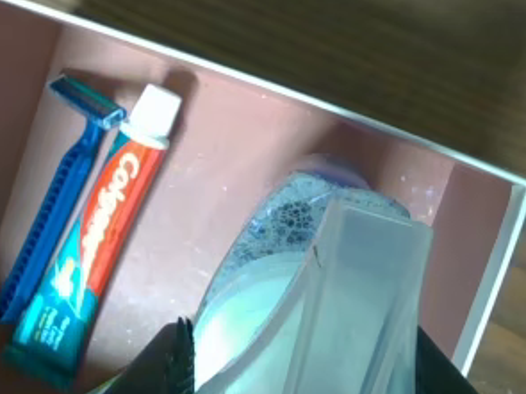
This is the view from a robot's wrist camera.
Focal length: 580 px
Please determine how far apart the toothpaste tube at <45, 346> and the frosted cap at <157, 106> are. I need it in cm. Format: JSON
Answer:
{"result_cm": 12}
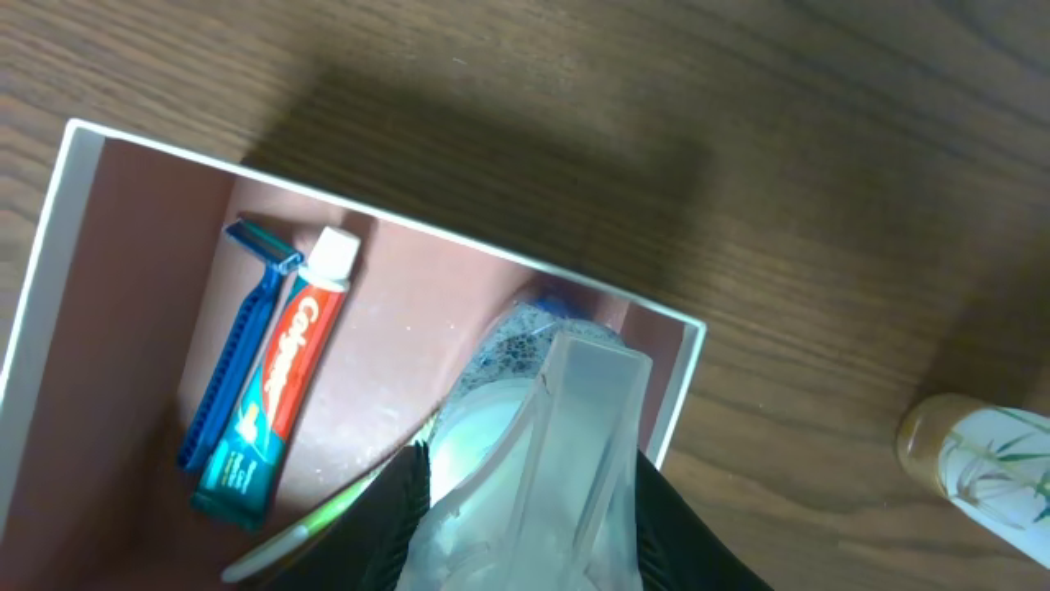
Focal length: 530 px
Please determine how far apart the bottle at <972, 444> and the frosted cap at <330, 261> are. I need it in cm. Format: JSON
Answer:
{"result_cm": 27}
